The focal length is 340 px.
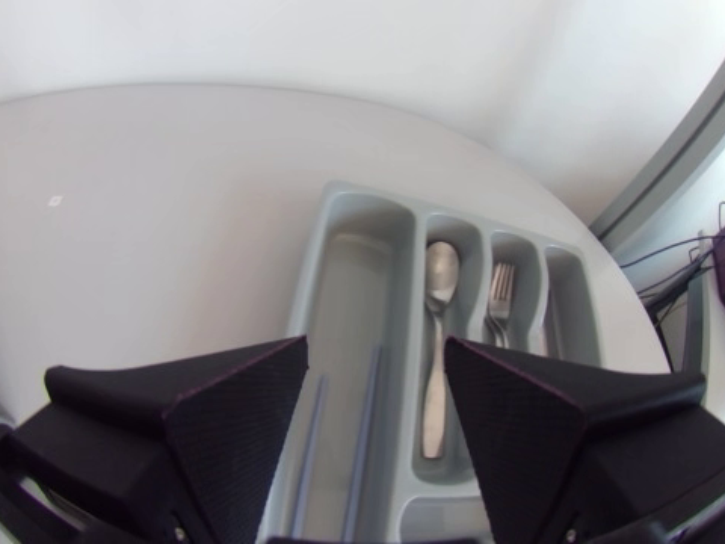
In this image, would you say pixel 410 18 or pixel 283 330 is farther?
pixel 410 18

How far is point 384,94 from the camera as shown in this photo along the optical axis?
19.84 inches

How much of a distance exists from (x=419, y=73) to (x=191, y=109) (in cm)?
35.0

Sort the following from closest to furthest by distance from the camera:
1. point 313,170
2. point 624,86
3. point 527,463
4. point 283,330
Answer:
point 527,463, point 283,330, point 313,170, point 624,86

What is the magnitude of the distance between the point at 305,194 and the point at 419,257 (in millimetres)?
157

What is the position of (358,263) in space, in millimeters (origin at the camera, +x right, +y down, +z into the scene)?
(-4, -8, 323)

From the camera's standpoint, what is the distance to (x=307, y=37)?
1.355ft

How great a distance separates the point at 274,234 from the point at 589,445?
313mm

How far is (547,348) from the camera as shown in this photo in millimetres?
313

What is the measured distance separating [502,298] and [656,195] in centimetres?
30.6

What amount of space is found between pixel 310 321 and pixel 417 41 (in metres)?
0.424

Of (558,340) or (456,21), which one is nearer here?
(558,340)

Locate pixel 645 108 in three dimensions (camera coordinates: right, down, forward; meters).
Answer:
(0.570, -0.326, 0.456)

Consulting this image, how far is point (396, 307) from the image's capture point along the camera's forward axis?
11.19 inches

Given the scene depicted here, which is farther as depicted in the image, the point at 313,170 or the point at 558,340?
the point at 313,170

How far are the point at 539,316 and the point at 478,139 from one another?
412mm

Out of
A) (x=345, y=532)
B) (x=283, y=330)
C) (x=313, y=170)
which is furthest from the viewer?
(x=313, y=170)

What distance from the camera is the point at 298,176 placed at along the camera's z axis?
0.373 metres

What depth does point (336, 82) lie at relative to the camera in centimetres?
48.3

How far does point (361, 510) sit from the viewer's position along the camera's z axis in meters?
0.207

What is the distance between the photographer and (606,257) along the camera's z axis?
424mm

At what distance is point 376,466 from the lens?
0.217m

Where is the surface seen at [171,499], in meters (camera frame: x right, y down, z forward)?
(-0.033, 0.039, 0.042)
